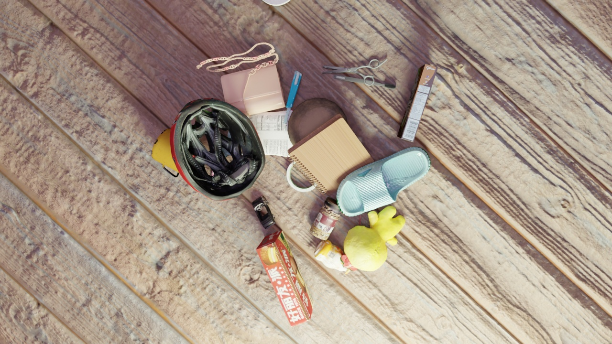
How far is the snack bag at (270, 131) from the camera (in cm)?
119.1
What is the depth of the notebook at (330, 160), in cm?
112.6
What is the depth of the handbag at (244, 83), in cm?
110.7
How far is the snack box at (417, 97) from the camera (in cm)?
111.0
